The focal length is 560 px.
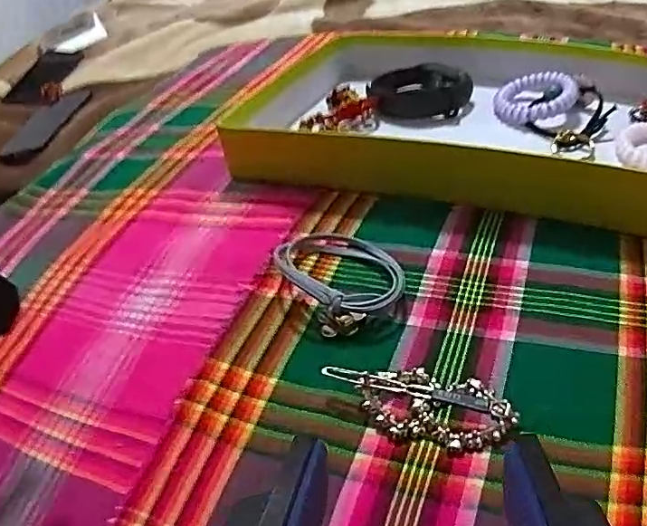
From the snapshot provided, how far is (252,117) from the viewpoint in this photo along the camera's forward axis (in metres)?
0.314

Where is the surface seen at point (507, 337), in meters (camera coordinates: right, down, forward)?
(0.064, 0.026, 0.185)

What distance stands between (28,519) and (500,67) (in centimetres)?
35.5

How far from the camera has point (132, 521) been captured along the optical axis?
15.7cm

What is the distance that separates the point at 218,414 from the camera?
0.605 ft

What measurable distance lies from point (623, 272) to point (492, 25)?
1.741ft

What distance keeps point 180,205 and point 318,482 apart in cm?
22.1

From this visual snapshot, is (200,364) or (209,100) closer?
(200,364)

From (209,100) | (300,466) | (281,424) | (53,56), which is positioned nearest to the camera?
(300,466)

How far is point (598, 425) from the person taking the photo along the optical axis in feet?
0.493

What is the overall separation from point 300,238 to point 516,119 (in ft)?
0.463

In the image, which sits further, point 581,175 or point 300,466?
point 581,175

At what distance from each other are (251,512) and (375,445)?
81 millimetres

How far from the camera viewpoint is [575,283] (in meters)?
0.196

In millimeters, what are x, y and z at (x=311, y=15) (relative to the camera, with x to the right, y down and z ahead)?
(-27, -358, 755)

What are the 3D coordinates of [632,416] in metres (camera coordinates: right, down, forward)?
(0.095, 0.047, 0.149)

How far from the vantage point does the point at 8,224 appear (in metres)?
0.335

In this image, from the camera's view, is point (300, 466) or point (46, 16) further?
point (46, 16)

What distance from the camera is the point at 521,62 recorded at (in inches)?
12.96

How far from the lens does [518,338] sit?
0.602ft

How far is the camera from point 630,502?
0.420ft

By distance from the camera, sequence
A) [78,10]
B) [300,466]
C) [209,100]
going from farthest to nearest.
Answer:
[78,10] > [209,100] > [300,466]

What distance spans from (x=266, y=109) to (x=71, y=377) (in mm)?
191
